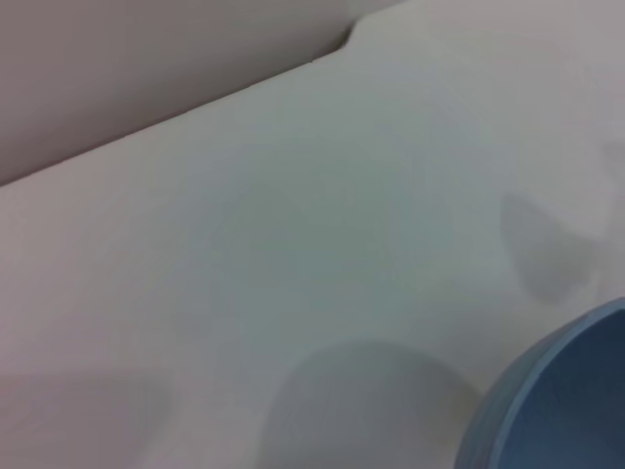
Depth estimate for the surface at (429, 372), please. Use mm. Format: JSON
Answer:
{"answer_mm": 335}
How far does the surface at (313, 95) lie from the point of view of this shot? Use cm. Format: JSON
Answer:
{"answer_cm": 45.3}
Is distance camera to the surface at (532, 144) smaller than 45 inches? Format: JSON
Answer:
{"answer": true}
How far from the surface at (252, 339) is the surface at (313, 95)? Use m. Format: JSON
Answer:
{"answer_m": 0.212}
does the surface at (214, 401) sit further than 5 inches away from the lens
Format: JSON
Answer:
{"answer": true}
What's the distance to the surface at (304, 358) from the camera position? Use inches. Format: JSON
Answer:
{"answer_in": 12.8}
